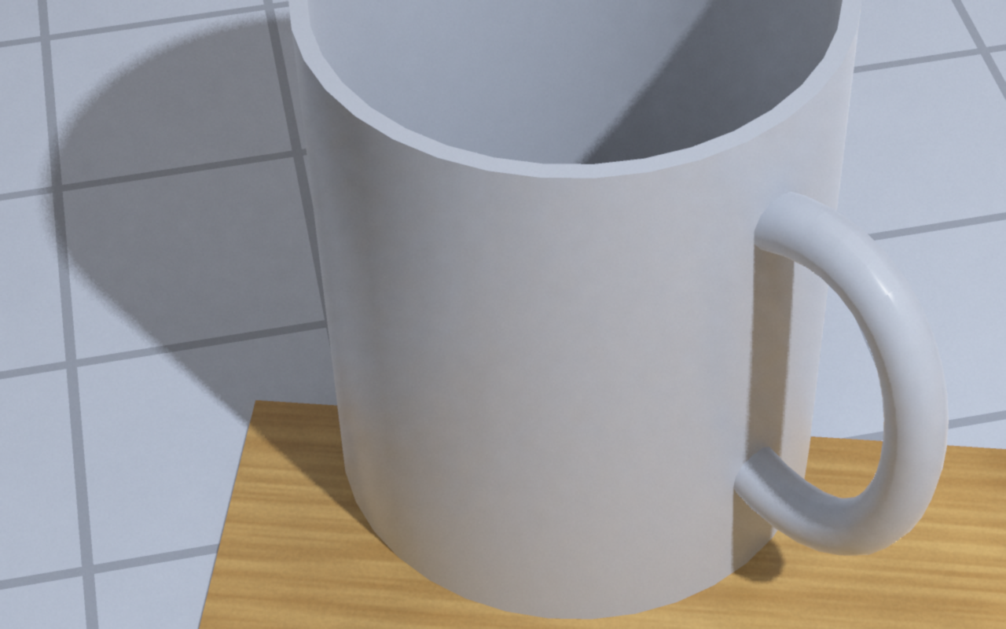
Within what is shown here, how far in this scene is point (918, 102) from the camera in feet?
1.630

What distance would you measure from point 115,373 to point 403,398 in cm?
9.6

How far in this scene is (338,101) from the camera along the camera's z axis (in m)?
0.334

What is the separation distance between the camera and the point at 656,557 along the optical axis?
0.390m

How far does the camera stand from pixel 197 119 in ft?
1.637

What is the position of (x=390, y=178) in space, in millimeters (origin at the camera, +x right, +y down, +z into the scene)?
(-17, -21, 335)

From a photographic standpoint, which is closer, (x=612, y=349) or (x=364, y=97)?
(x=612, y=349)

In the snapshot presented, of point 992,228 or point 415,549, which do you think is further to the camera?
point 992,228

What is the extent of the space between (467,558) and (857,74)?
17.2 cm

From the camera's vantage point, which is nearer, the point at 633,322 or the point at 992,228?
the point at 633,322

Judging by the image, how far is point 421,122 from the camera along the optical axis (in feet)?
1.365

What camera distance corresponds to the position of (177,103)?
503 millimetres

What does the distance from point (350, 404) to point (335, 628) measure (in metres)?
0.041

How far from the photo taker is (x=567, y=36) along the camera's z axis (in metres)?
0.415

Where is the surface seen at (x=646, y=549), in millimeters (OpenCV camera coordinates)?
(25, 41, 387)

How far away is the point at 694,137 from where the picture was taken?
423mm

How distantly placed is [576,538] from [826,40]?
0.314 feet
